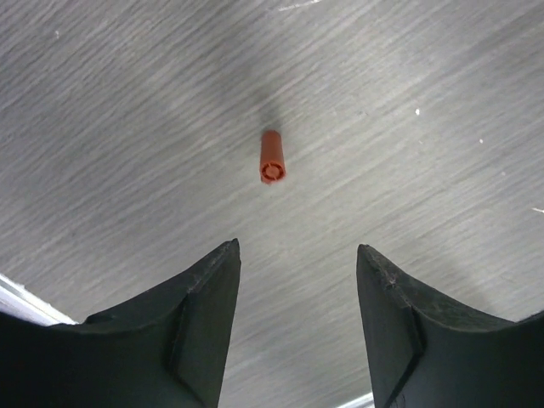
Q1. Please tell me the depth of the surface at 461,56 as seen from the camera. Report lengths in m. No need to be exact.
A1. 0.18 metres

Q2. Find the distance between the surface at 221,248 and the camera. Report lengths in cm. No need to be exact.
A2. 13 centimetres

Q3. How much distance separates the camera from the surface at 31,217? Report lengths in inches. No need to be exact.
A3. 9 inches

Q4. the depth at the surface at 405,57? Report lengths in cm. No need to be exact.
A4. 18 centimetres

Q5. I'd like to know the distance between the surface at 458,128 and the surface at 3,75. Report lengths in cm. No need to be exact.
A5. 24 centimetres

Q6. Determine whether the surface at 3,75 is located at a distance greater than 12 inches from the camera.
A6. Nope

